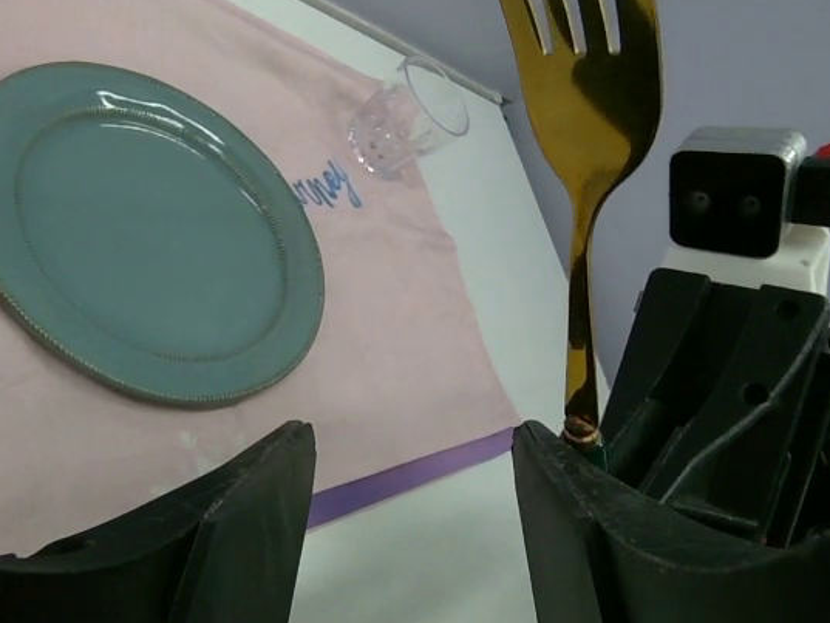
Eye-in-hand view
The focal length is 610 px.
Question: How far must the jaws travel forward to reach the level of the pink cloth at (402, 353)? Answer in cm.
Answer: 24.2

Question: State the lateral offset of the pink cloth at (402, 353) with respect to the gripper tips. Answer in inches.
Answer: left by 0.9

